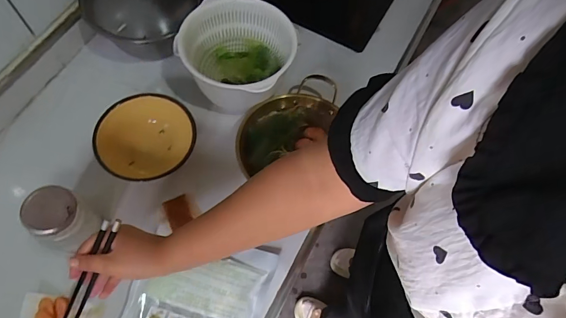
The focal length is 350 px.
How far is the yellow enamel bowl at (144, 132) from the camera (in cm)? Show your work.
Edges: (92, 137), (196, 137)
Real span ~ 18.6 cm
Span in pixels = 196 - 92 = 104 px
Distance from the camera = focal length * real span / span in pixels = 350 * 18.6 / 104 = 62.6 cm
